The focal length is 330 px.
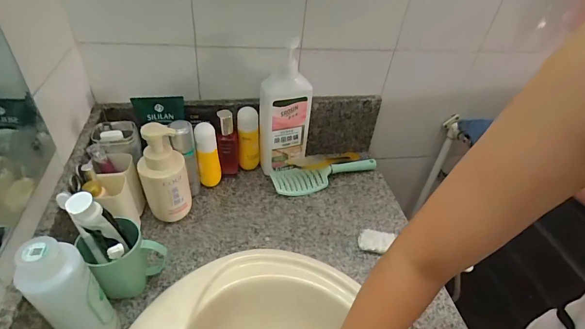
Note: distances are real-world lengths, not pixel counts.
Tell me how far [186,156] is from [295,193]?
235 millimetres

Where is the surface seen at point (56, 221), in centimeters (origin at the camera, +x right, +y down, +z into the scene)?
(-31.9, 7.7, 45.2)

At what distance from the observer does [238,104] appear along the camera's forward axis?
0.68 m

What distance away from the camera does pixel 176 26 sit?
766mm

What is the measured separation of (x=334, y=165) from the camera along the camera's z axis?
75.1 cm

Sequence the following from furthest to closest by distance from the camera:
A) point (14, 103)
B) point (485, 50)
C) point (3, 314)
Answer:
point (485, 50) > point (14, 103) > point (3, 314)

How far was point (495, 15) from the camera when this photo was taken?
0.68m

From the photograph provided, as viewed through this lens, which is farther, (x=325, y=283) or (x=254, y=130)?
(x=254, y=130)

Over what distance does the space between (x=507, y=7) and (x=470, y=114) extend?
0.26 meters

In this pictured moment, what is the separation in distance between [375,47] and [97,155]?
0.58m

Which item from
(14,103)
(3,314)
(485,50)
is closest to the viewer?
(3,314)

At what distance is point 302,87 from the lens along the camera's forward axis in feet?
2.06

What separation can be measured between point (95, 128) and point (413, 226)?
0.54m

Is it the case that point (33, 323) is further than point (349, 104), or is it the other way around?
point (349, 104)

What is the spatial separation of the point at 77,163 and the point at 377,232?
53.3 centimetres

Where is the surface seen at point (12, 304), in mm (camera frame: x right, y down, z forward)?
(-302, 152, 360)

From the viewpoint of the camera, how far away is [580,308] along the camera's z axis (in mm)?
359

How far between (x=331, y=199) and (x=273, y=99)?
0.807 feet

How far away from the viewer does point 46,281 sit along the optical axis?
0.34 metres

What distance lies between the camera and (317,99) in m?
0.73

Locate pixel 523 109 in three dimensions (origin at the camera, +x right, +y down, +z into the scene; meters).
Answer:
(0.193, -0.045, 0.278)

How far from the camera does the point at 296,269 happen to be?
0.58 meters

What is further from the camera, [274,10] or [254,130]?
[274,10]
